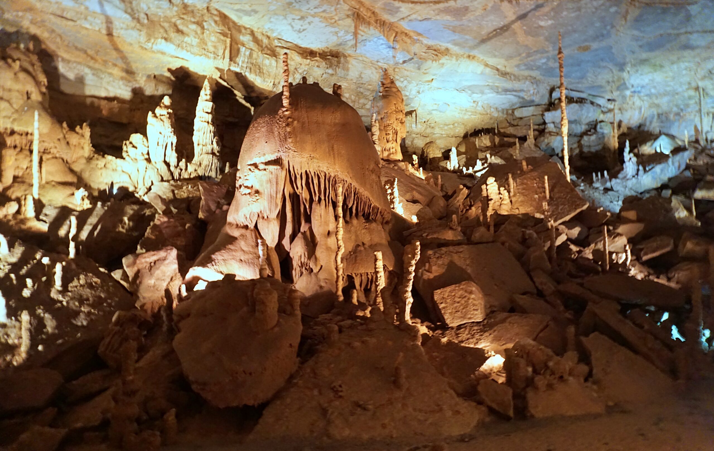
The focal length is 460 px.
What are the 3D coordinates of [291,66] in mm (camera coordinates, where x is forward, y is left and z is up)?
(17016, 2427, 5850)

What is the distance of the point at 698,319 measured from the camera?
7.98m

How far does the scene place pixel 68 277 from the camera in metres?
8.65

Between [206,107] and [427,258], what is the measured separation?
9.06 m

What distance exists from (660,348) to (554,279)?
2.67 m

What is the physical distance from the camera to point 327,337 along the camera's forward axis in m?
6.80

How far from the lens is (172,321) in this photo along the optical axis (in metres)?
8.01

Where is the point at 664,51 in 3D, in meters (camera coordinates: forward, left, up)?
(17.30, -11.51, 6.53)

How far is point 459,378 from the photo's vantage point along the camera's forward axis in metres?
7.15

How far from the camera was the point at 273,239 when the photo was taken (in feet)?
29.7

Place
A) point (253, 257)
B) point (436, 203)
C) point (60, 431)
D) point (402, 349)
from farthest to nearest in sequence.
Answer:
point (436, 203), point (253, 257), point (402, 349), point (60, 431)

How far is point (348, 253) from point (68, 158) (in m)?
8.69

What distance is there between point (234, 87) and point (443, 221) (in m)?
9.97

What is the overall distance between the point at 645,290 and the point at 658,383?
268 cm

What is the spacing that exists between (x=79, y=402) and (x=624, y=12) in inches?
677

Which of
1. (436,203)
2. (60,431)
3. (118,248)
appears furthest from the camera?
(436,203)

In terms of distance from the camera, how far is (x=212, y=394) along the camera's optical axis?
5.52 meters

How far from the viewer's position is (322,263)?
8977 millimetres

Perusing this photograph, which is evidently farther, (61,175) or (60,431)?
(61,175)

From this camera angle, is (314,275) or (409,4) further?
(409,4)

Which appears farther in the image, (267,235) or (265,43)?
(265,43)

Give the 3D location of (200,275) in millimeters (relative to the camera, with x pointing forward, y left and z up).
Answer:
(8336, 2828, -910)

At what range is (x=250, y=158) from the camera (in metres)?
9.02
